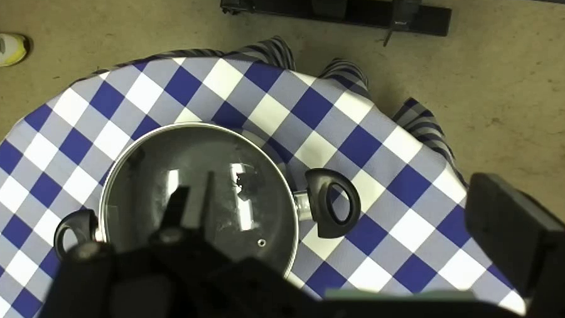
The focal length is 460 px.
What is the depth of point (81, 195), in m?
0.70
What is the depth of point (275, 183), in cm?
63.4
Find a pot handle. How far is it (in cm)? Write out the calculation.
Pixel: (322, 178)
Edges: (328, 169), (341, 236)
Size in the image = sqrt((341 - 328)^2 + (236 - 169)^2) = 68 px
True size ≈ 7.7 cm
Depth = focal length * true size / size in the image = 460 * 7.7 / 68 = 52.1 cm
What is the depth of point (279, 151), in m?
0.63
